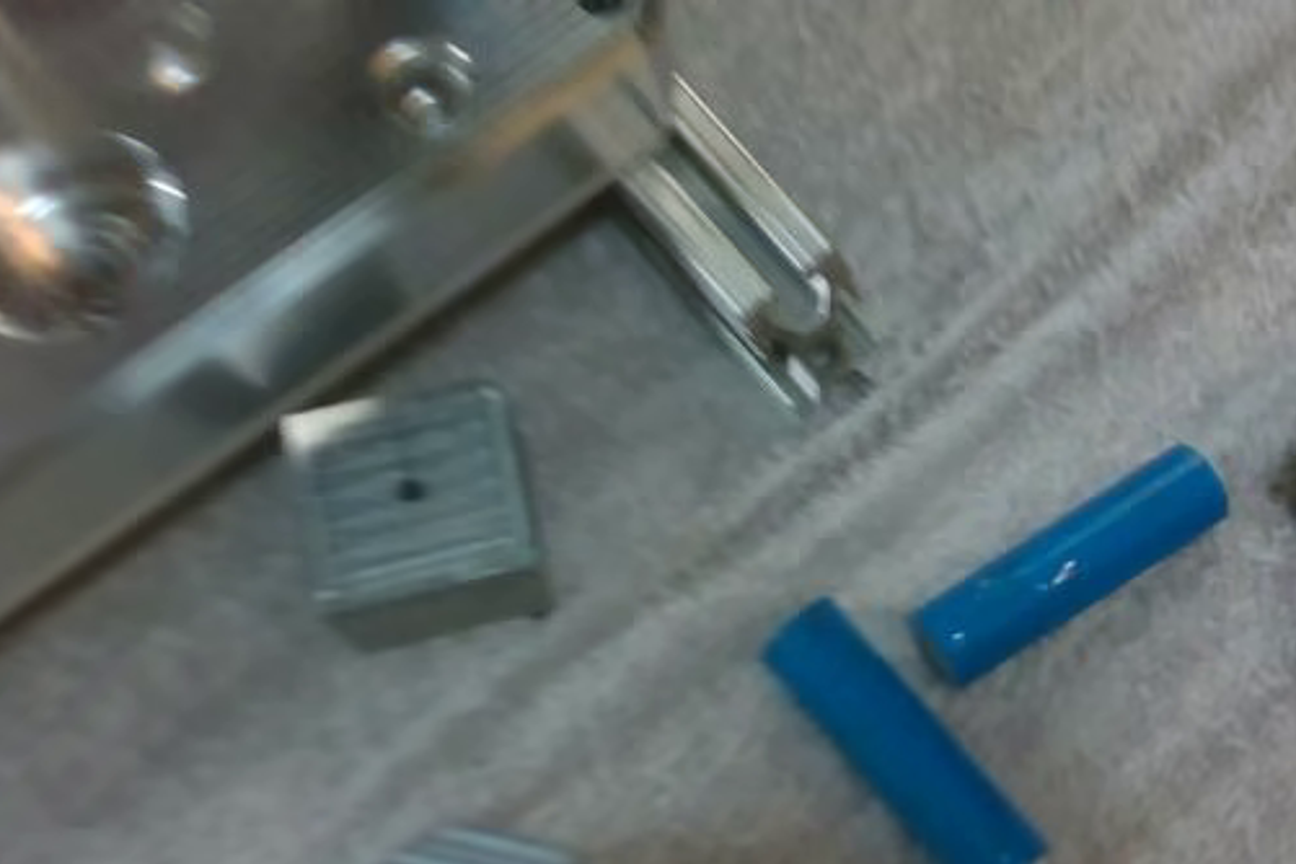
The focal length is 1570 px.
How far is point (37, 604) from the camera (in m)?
0.318
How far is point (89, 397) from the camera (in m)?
0.269
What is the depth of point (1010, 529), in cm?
32.1
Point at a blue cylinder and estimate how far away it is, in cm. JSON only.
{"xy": [950, 808], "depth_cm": 29.2}
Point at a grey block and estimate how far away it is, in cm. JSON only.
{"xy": [422, 536], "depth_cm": 29.0}
